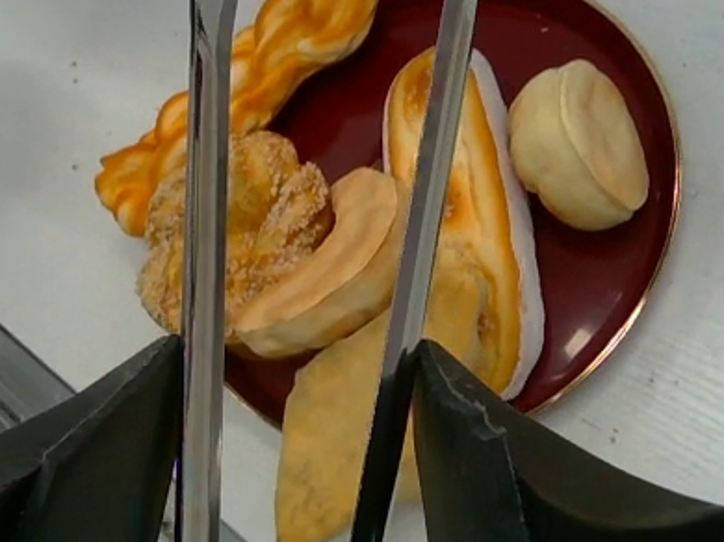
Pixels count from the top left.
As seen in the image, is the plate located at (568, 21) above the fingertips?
Yes.
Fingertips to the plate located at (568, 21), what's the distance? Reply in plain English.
About 34.9cm.
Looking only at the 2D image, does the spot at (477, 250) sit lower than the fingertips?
No.
